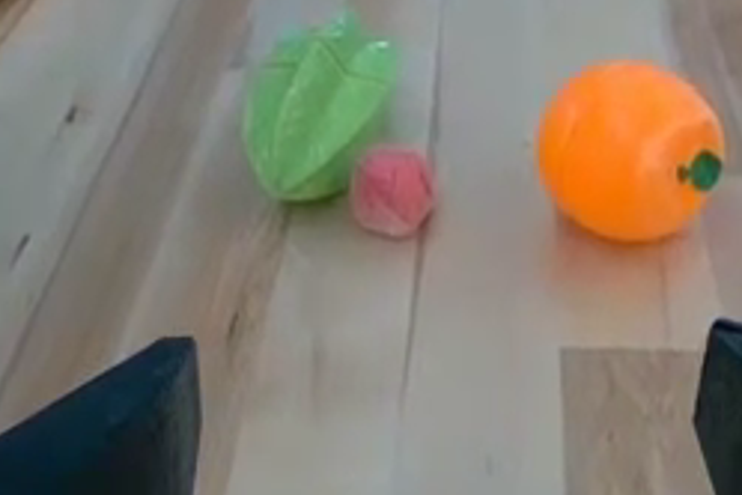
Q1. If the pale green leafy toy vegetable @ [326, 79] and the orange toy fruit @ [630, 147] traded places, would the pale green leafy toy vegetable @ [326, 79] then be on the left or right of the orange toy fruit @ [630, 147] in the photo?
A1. right

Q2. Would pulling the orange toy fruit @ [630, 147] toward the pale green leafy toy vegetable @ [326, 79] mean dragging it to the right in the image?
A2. no

